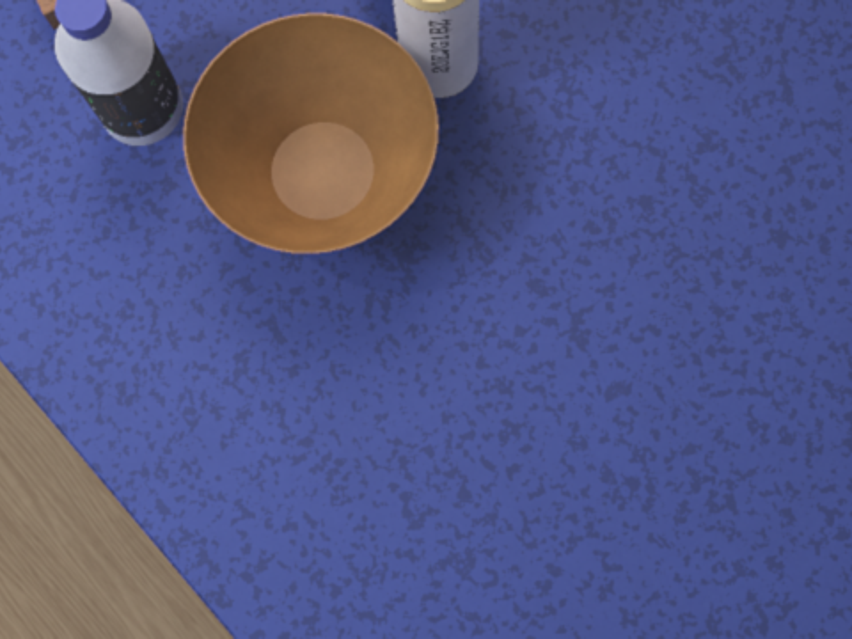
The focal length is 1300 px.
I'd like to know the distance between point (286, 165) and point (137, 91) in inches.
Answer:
4.5
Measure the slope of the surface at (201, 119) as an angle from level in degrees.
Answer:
67
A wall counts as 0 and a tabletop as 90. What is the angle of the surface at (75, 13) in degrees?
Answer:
90
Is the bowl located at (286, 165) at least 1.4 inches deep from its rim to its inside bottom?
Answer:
Yes
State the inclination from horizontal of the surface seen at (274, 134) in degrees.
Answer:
50
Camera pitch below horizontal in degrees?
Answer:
76
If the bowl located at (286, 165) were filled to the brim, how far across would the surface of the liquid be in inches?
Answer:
6.2
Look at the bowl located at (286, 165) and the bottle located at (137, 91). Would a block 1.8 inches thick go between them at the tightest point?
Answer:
No
